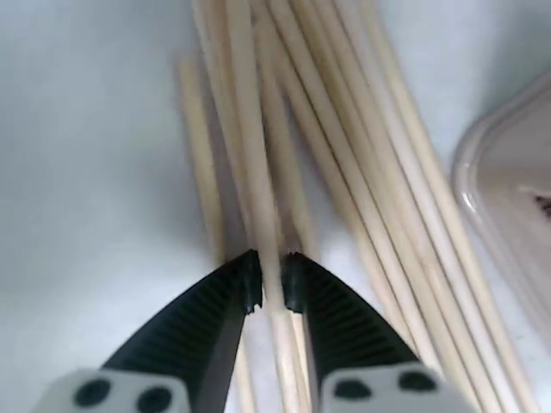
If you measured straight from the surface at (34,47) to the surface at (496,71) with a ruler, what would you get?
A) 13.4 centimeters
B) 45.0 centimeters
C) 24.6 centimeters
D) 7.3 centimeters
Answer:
A
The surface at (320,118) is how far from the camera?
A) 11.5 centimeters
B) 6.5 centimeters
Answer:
A
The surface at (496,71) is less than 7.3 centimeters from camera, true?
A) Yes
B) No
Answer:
B
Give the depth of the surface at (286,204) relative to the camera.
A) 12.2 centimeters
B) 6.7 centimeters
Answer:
A
